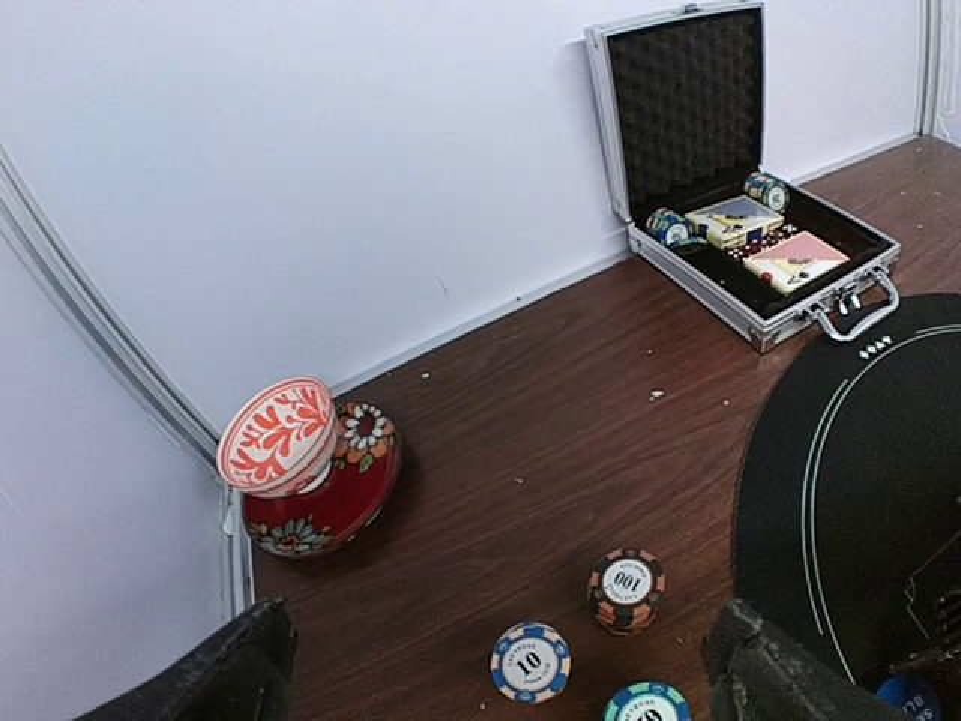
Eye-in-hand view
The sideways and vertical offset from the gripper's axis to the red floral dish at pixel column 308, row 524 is 154 mm left and 180 mm down.
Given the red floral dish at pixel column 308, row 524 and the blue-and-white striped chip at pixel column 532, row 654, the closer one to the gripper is the blue-and-white striped chip.
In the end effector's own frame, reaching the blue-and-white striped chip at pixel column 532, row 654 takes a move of 17 mm right, 133 mm down and 86 mm forward.
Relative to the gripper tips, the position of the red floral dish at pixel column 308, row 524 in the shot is higher.
